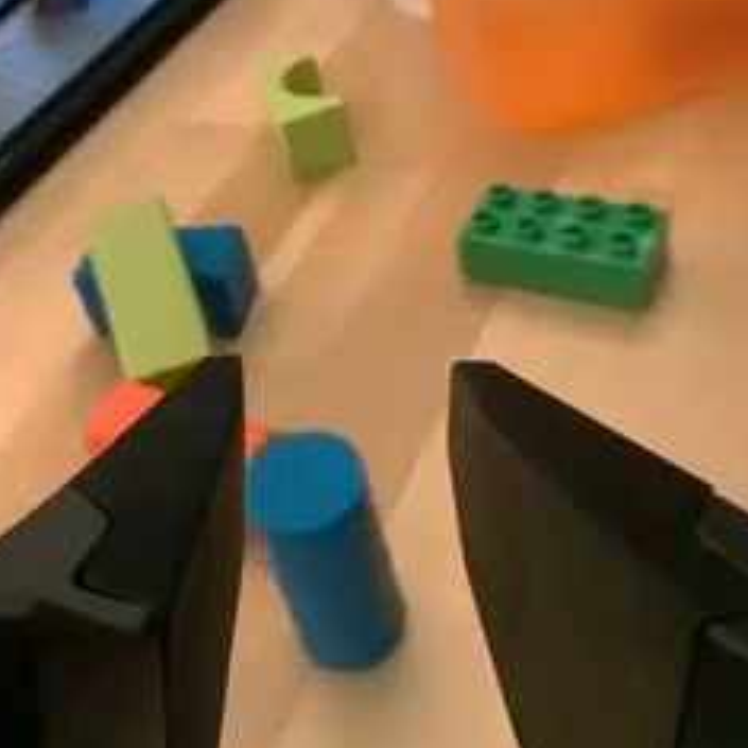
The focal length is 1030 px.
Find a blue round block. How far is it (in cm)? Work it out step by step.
Pixel: (319, 552)
Opposite edges: (269, 565), (379, 535)
Size in the image = sqrt((379 - 269)^2 + (565 - 535)^2) = 114 px
Real size: about 2.7 cm
Distance = focal length * real size / size in the image = 1030 * 2.7 / 114 = 24.4 cm
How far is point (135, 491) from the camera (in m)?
0.072
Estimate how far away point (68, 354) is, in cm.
39.5
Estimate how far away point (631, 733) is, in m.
0.066
